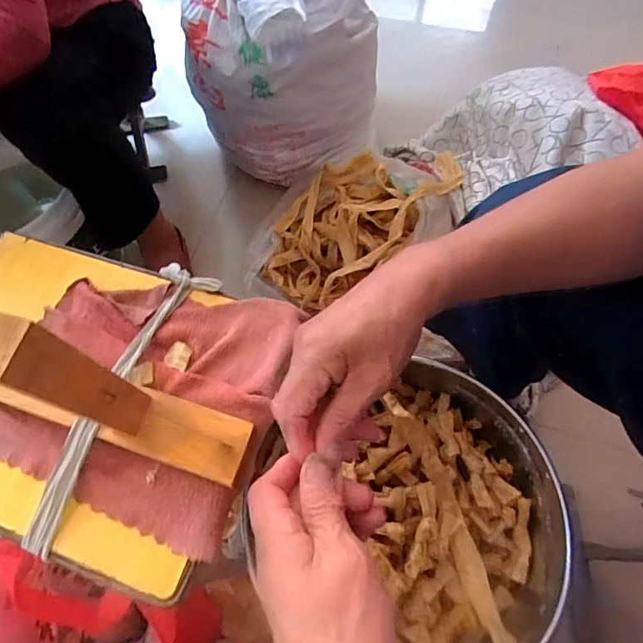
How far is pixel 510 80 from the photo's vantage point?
35.35 inches

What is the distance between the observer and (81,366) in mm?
259

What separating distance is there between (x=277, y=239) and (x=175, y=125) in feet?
1.820

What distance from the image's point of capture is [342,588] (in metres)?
0.224

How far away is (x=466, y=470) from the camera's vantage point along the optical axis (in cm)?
50.4

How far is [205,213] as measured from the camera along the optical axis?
3.573 feet

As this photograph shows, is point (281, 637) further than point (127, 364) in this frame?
No

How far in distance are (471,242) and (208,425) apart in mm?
226

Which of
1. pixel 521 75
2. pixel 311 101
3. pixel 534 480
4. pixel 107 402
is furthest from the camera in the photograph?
pixel 521 75

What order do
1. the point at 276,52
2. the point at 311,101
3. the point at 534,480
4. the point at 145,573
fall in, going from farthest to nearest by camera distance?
the point at 311,101 → the point at 276,52 → the point at 534,480 → the point at 145,573

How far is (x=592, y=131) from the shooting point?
0.797m

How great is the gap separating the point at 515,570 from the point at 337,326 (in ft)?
1.156

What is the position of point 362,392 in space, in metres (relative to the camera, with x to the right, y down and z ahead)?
(0.025, 0.043, 0.288)

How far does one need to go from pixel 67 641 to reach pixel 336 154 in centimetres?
91.7

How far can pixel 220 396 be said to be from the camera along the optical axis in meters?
0.366

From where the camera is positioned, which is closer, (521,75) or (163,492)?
(163,492)

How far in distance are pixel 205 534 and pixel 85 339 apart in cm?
19.2

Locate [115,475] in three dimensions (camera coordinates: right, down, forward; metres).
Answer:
(-0.154, 0.114, 0.346)

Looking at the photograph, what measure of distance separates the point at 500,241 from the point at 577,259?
7.1cm

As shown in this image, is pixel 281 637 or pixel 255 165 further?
pixel 255 165

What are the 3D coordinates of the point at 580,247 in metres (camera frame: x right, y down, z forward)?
(0.184, -0.054, 0.339)

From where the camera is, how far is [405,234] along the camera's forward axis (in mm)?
793

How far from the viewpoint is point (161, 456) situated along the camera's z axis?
34.0 centimetres
